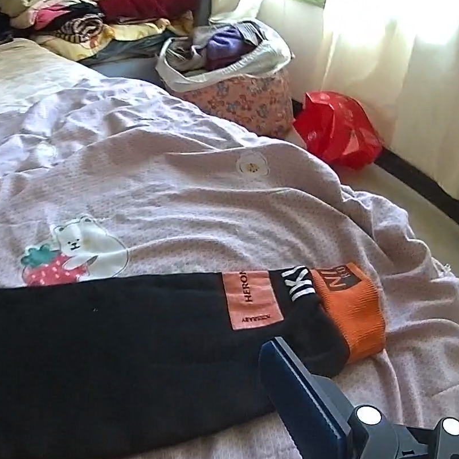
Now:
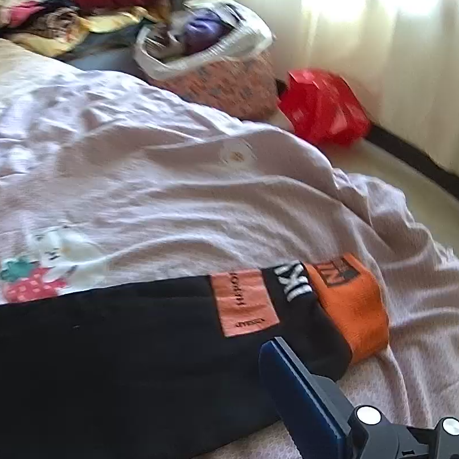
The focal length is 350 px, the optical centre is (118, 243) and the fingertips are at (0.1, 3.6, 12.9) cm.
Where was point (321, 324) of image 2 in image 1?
[322, 323]
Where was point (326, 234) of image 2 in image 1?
[331, 244]
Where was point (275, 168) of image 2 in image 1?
[287, 180]
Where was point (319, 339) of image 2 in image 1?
[319, 336]
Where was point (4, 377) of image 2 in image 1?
[22, 353]
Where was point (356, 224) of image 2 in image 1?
[359, 236]
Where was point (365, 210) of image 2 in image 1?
[369, 224]
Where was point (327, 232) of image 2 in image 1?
[332, 242]
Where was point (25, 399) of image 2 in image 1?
[41, 374]
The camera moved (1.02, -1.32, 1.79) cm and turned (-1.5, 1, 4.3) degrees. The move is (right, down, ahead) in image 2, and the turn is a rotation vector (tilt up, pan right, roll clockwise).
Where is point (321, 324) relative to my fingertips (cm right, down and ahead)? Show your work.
Match in image 1: (322, 323)
Lens distortion: too large to triangulate
Estimated depth ≈ 19.6 cm
Right of the camera ≈ 13.2 cm
Down from the camera ≈ 5.3 cm
From the fingertips = (right, down, depth) − fingertips = (13.2, 5.3, 19.6) − (0.1, 3.6, 12.9) = (13.1, 1.7, 6.7) cm
If I closed now, would that point be between the fingertips? no
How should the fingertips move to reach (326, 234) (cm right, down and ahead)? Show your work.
Match in image 1: (331, 244)
Lens distortion: too large to triangulate
Estimated depth ≈ 25.5 cm
Right of the camera ≈ 17.3 cm
Down from the camera ≈ -0.7 cm
From the fingertips = (right, down, depth) − fingertips = (17.3, -0.7, 25.5) − (0.1, 3.6, 12.9) = (17.2, -4.3, 12.6) cm
If I closed now, would that point be between the fingertips? no
